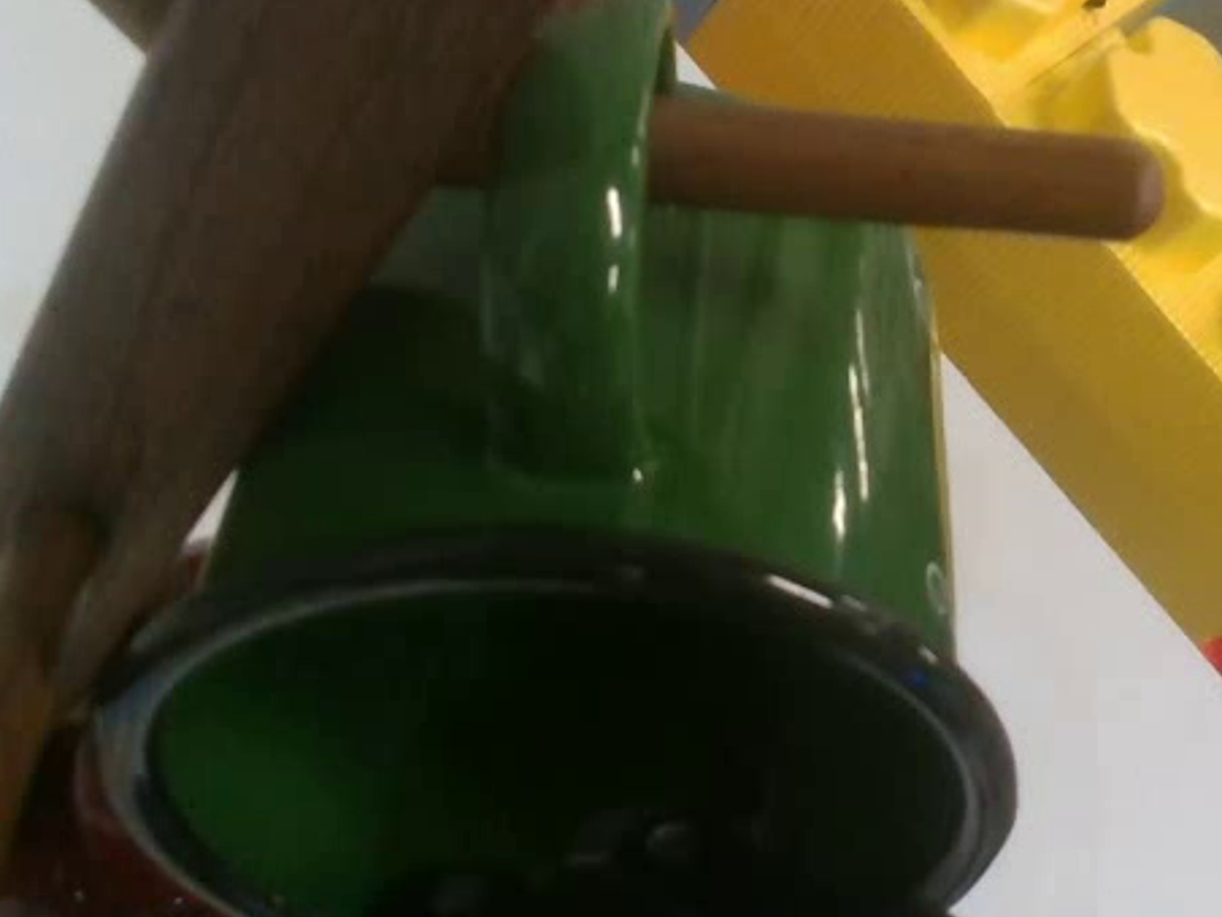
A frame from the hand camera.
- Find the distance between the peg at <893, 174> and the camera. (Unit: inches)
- Approx. 5.4 inches.
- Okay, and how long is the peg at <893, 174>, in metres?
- Approx. 0.043 metres.
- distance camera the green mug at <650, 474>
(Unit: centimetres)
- Approx. 14.0 centimetres.
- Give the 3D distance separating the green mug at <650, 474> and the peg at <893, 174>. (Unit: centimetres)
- Approx. 3.3 centimetres.
